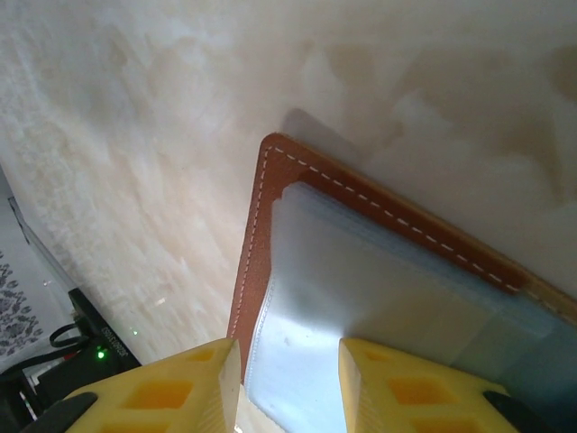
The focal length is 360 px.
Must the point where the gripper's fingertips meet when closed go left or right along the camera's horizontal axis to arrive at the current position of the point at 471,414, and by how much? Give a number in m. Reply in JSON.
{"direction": "right", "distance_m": 0.029}

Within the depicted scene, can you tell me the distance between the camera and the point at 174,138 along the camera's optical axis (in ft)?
0.39

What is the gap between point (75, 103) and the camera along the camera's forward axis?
0.17 meters

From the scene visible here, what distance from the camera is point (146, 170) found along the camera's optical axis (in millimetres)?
145

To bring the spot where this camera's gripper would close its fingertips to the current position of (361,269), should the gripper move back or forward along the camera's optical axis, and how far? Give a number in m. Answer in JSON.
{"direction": "back", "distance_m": 0.018}

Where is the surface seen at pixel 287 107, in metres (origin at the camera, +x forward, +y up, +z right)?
(0.081, 0.026, 0.000)

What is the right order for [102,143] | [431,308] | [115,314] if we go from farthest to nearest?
[115,314]
[102,143]
[431,308]

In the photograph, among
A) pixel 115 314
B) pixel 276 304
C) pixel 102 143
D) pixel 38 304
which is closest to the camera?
pixel 276 304

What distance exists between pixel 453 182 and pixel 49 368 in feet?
1.30

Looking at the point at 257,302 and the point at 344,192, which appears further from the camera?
the point at 257,302

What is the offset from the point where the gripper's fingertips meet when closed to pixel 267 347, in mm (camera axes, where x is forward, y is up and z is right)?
(19, -5, -7)

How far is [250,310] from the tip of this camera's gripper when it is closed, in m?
0.03

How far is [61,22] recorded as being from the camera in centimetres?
14.6

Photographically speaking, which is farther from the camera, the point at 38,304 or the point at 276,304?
the point at 38,304

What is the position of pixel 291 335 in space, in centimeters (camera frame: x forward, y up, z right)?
(10.1, -3.3, 0.1)

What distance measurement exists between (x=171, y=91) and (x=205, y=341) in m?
0.12

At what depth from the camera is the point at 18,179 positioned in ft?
1.24

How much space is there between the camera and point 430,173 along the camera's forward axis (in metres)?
0.06

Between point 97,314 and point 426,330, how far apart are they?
0.37 metres

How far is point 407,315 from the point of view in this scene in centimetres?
7.3

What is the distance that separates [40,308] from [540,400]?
2.147 ft

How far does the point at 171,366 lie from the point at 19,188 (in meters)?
0.44

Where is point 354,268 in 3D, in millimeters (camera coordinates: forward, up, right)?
(76, -10, 14)

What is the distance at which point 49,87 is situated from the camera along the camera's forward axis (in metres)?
0.19

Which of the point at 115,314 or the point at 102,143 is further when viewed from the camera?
the point at 115,314

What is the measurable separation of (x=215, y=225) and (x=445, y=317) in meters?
0.08

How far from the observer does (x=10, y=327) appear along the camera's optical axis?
52.9 centimetres
